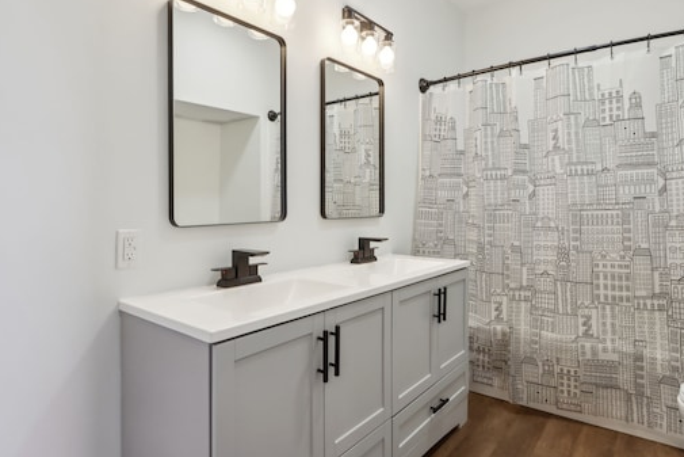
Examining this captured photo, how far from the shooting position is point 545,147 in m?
2.20

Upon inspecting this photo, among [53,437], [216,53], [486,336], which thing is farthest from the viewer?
[486,336]

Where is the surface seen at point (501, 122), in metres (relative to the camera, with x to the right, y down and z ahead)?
(0.95, -0.63, 2.34)

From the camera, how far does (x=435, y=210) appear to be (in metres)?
2.61

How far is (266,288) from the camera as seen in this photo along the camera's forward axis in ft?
5.25

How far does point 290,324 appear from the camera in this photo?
1198mm

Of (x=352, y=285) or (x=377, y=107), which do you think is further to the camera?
(x=377, y=107)

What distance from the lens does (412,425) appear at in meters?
1.81

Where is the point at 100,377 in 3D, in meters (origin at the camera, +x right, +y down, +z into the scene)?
(-0.74, 0.46, 1.30)

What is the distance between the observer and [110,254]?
4.28ft

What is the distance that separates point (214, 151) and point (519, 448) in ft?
6.45

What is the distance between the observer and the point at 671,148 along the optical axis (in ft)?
6.10

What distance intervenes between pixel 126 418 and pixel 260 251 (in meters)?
0.68

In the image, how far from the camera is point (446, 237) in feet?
8.45

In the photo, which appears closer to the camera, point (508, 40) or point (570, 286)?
point (570, 286)

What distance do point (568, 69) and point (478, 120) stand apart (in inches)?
20.9

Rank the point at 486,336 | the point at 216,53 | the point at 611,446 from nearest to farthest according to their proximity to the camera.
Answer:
the point at 216,53 → the point at 611,446 → the point at 486,336

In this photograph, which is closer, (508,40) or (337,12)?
(337,12)

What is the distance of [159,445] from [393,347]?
856 millimetres

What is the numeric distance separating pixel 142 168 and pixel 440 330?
1.45m

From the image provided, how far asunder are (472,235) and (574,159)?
0.71 m

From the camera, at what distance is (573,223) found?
213 cm

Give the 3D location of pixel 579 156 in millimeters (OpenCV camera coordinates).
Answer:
(1259, -384, 2093)
